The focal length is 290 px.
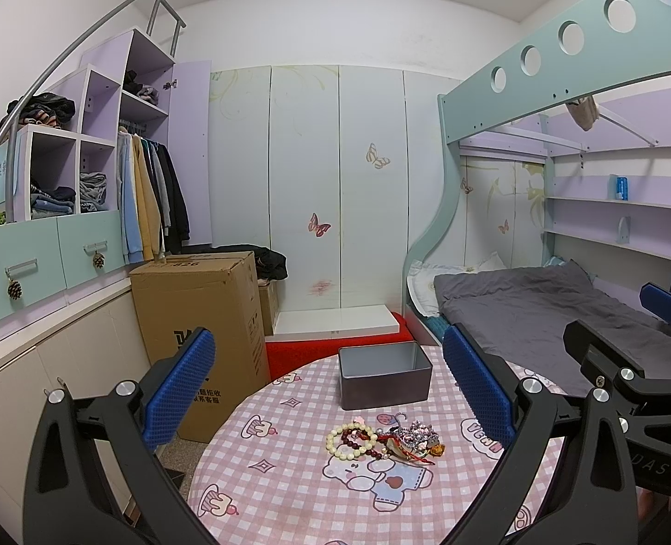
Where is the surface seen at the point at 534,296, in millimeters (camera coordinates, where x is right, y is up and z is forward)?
(1028, -147, 1221)

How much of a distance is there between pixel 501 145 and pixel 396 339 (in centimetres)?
137.0

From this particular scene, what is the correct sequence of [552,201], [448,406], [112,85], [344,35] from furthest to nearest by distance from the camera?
[552,201], [344,35], [112,85], [448,406]

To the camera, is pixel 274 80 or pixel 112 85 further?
pixel 274 80

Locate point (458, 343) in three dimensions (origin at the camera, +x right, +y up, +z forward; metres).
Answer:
(0.046, -0.027, 0.098)

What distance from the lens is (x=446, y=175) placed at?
152.9 centimetres

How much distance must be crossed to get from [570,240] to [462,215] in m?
0.874

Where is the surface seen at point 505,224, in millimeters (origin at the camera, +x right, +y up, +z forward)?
(1130, 297, 1643)

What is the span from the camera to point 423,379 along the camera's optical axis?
41.2 centimetres

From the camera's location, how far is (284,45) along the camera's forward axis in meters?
1.297

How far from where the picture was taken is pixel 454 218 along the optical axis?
1.614m

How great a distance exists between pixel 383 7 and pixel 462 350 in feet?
6.996

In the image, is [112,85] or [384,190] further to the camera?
[384,190]

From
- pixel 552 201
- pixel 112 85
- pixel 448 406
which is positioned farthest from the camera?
pixel 552 201

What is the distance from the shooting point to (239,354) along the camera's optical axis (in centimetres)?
95.5

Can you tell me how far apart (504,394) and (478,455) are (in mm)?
334

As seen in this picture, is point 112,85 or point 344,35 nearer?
point 112,85

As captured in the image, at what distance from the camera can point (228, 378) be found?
0.975 m

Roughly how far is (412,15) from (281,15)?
88.7 cm

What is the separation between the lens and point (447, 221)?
1.595 meters

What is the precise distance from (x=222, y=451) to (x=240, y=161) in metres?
1.473

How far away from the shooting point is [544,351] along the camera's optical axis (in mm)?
793

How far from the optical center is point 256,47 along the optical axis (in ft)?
4.213
